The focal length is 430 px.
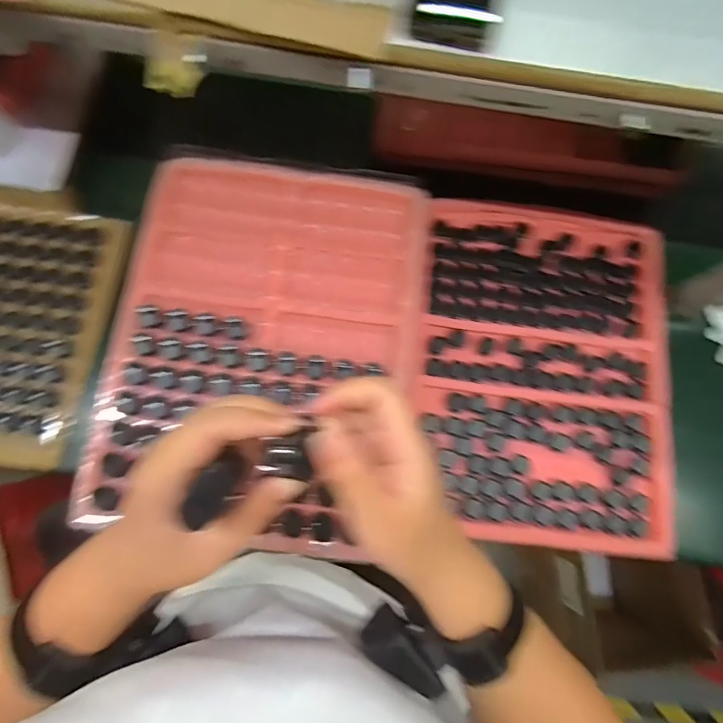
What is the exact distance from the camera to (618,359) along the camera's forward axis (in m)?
0.652

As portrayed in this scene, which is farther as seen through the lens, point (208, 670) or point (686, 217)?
point (686, 217)

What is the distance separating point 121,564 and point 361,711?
148mm

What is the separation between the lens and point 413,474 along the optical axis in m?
0.229

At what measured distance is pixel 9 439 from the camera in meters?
0.600

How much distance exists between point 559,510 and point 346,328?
380 millimetres

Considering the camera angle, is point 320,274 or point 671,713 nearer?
point 320,274

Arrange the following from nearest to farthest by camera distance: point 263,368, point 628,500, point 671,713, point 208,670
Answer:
point 208,670, point 263,368, point 628,500, point 671,713

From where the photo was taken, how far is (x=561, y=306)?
0.672 metres

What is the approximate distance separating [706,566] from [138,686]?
1158mm

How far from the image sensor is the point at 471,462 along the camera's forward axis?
2.012 ft

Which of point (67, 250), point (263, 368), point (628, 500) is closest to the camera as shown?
point (263, 368)

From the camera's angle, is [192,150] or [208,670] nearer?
[208,670]

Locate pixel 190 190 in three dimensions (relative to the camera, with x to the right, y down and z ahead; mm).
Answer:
(-237, -237, 600)

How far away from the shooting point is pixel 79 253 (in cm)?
65.9

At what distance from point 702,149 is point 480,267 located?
1.119 feet

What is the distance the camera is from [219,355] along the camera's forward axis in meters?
0.547

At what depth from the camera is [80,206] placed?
674 mm

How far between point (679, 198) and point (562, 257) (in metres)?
0.185

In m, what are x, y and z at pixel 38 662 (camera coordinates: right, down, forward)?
(-0.181, 0.169, 0.243)

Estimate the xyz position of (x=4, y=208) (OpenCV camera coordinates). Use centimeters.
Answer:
(-55.1, -23.5, 66.6)

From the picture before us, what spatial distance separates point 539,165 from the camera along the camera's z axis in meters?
0.731

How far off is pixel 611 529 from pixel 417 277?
0.436 metres
